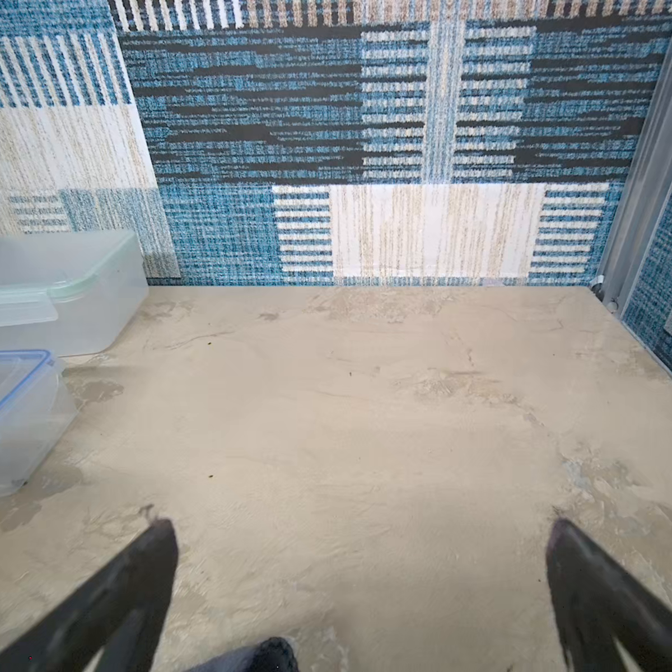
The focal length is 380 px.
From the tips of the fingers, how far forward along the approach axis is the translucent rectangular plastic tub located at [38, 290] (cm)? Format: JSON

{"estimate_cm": 23.8}

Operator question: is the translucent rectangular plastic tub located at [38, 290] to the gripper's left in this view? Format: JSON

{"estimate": true}

